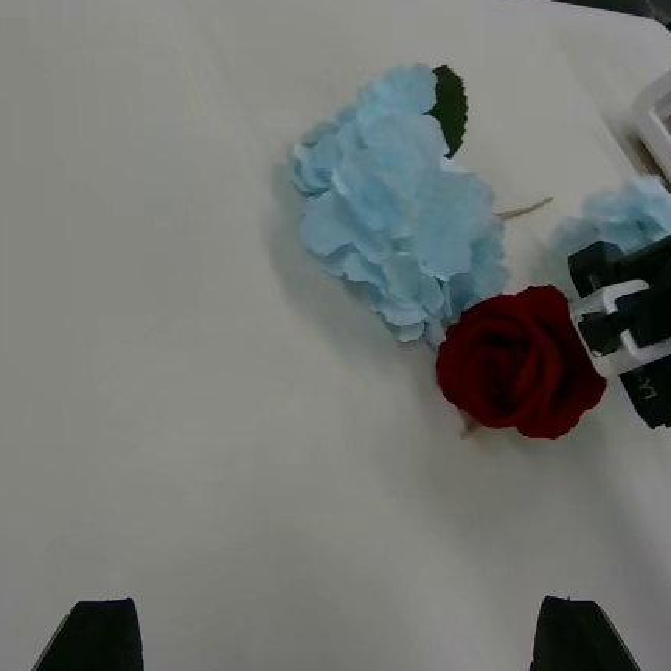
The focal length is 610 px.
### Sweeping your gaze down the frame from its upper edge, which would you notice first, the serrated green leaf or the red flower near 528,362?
The serrated green leaf.

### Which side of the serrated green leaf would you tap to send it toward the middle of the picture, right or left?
Right.

